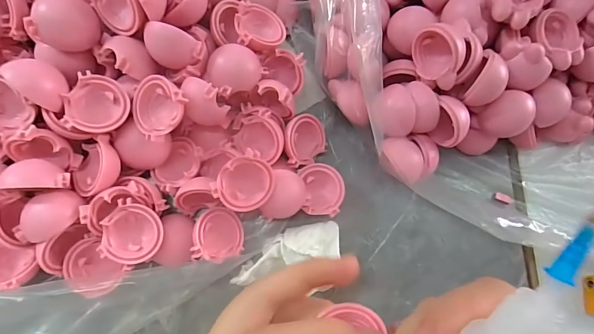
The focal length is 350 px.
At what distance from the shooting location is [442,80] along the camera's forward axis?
0.19 m

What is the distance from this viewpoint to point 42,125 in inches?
6.77

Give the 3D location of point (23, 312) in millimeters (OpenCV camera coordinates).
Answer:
(-136, 72, 175)

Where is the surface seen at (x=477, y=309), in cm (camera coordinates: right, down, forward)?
(5.8, 4.6, 11.3)

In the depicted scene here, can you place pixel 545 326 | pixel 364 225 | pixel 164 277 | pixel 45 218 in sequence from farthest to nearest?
1. pixel 364 225
2. pixel 164 277
3. pixel 45 218
4. pixel 545 326

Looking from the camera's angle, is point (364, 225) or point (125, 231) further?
point (364, 225)

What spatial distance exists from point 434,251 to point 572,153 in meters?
0.12

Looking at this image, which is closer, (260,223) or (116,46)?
(116,46)

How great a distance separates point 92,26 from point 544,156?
0.29 m

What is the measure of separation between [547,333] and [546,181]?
0.556ft

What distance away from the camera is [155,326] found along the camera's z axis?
0.19m

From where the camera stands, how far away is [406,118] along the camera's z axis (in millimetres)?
191

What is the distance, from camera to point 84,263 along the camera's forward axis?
18.4cm

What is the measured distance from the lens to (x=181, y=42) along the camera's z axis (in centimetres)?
17.6

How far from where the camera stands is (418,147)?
0.20 meters

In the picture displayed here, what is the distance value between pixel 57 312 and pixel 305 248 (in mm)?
133

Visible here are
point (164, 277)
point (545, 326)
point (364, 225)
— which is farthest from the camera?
point (364, 225)

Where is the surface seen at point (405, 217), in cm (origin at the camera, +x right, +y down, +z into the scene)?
(6.8, 3.2, 22.0)

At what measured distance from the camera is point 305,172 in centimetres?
20.4

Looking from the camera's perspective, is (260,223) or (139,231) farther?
(260,223)

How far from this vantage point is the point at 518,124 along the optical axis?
197 millimetres

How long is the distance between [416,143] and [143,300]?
174 mm

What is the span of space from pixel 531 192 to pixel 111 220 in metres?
0.25
